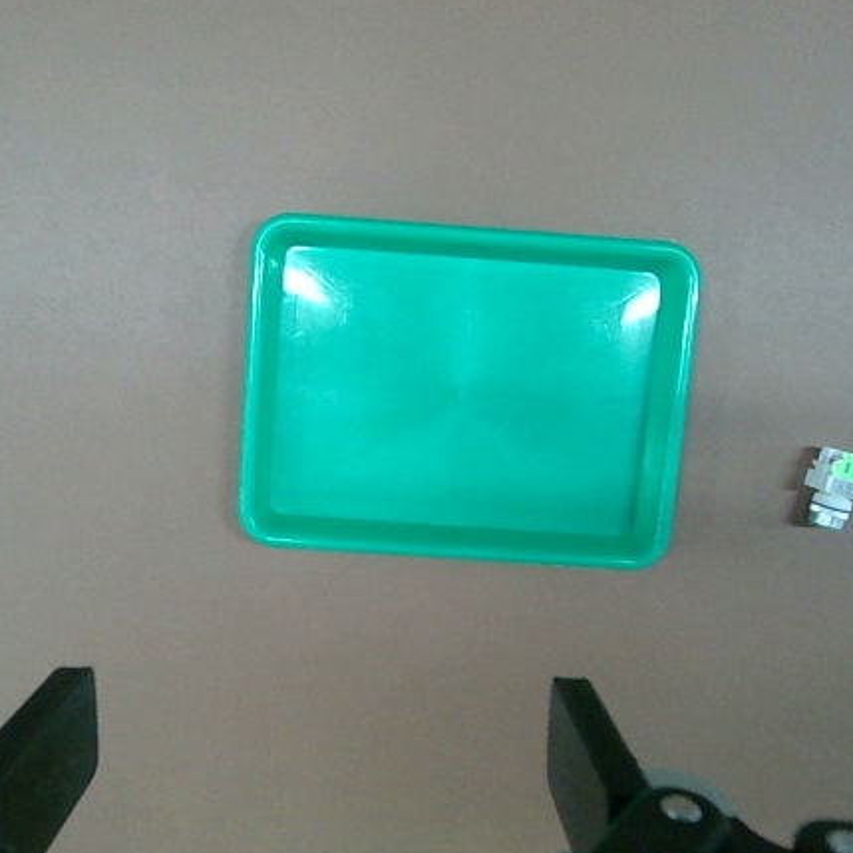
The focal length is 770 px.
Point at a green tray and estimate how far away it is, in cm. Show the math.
Pixel: (470, 392)
Opposite edges: (246, 377), (684, 410)
Size in the image = sqrt((684 - 246)**2 + (410 - 377)**2) = 439 px
True size ~ 33.8 cm
Depth = focal length * true size / size in the image = 770 * 33.8 / 439 = 59.3 cm
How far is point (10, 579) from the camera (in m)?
0.621
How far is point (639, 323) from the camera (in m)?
0.603
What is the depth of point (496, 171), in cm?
58.8
